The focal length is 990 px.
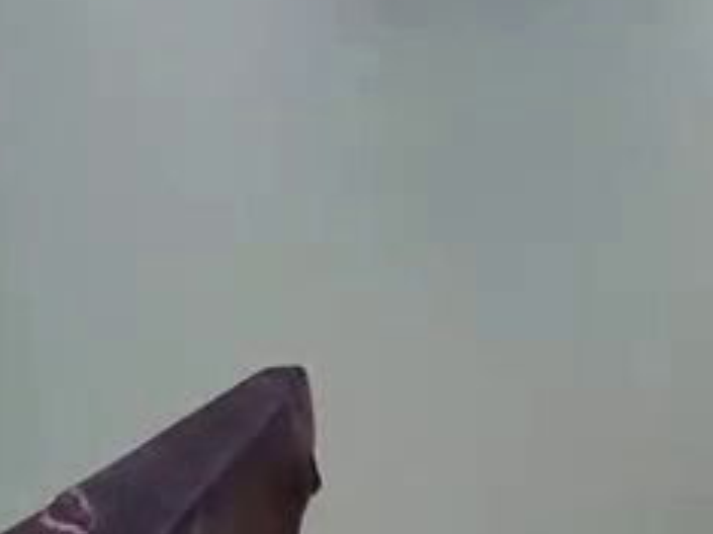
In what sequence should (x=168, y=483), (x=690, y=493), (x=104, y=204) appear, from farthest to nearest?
(x=104, y=204), (x=690, y=493), (x=168, y=483)

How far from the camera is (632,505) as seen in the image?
388mm

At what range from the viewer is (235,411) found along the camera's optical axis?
0.093m

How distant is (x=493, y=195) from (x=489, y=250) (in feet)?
0.085

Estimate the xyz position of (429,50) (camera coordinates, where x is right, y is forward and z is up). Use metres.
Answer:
(0.035, 0.466, 0.103)

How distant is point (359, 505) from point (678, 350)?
5.83 inches

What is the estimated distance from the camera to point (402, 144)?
1.476 ft

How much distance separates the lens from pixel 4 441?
16.46 inches

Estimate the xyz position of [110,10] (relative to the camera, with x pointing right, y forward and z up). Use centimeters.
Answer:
(-11.5, 48.6, 12.2)

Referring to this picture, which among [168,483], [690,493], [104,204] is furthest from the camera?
[104,204]

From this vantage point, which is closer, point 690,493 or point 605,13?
point 690,493

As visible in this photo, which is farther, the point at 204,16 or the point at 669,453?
the point at 204,16

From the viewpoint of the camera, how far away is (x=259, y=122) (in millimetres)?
459

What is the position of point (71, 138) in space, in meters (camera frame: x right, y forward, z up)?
(-0.127, 0.464, 0.058)

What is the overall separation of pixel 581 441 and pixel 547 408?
19 millimetres

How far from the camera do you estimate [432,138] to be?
17.72 inches

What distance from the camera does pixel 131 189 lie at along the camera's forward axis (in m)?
0.452

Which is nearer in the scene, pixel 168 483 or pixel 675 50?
pixel 168 483

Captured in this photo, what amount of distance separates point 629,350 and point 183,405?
0.615ft

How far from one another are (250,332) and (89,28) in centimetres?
17.2

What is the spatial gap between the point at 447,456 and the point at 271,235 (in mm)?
123

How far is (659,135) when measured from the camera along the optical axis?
0.443 m

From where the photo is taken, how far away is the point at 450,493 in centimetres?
39.6
